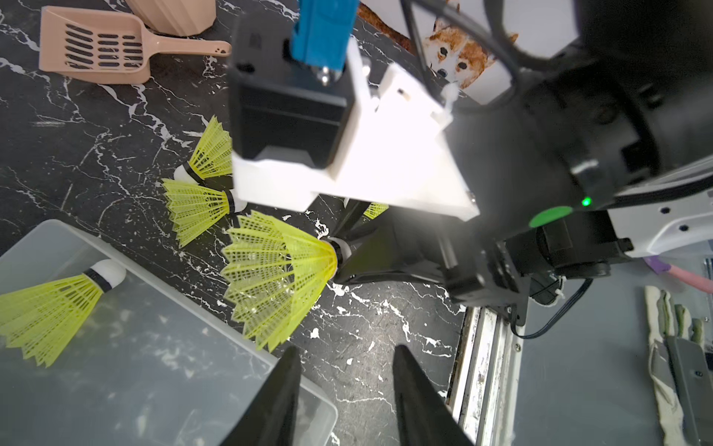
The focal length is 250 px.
Looking at this photo directly, which side of the picture is the storage box at 155,371 on, left or right?
left
Which way should the camera pan to push the storage box at 155,371 further from the centre of the view, left or right?
right
